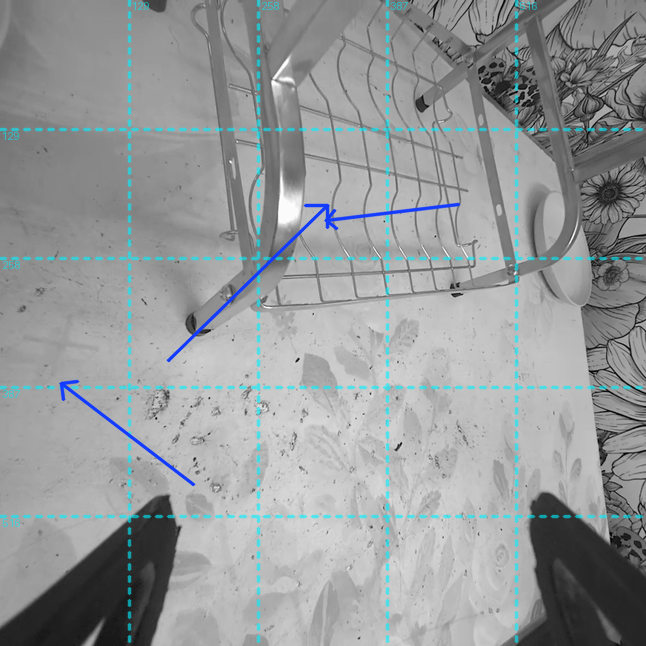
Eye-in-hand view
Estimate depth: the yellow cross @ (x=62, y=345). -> 20.3 cm
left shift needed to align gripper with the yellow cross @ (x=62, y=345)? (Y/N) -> Y
